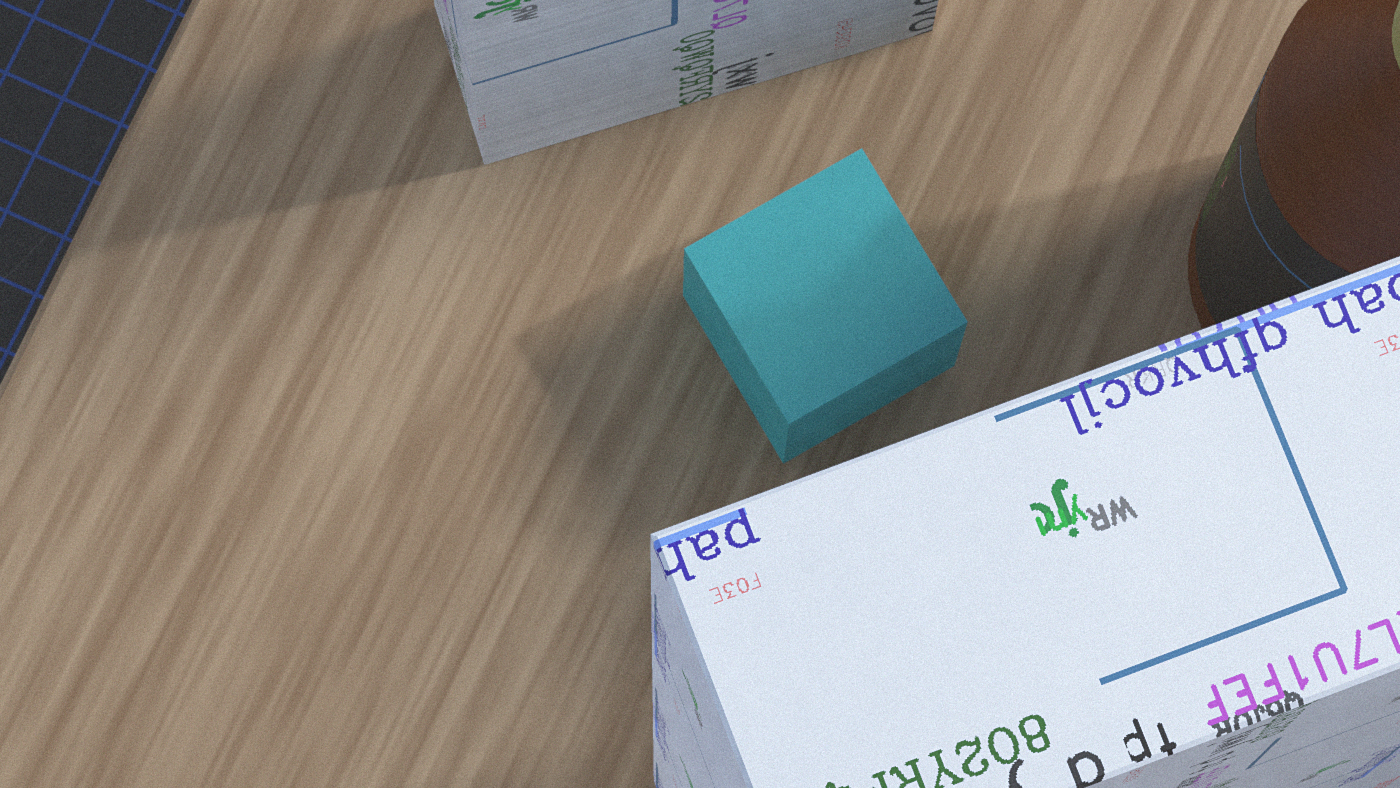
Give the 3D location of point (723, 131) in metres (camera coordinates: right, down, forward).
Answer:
(0.005, -0.057, 0.981)

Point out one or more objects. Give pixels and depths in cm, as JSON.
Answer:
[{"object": "block", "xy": [822, 305], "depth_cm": 93.0}]

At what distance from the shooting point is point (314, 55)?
38.75 inches

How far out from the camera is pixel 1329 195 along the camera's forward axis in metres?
0.836

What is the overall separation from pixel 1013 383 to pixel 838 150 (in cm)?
6.4

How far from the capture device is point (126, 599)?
3.147ft

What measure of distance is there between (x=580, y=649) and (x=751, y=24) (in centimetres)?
13.7

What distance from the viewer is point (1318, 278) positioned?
2.864 feet

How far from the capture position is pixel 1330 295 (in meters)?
0.668

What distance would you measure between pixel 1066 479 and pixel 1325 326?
4.5cm

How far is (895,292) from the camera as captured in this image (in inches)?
36.63

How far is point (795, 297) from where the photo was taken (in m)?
0.930

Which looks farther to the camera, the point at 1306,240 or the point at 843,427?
the point at 843,427

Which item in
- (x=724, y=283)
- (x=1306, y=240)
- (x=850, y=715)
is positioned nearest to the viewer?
(x=850, y=715)

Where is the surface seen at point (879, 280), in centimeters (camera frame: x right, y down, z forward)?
(3.7, -2.3, 93.1)

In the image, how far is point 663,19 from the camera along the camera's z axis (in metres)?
0.913

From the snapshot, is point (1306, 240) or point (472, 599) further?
point (472, 599)

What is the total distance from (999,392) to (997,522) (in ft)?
1.018
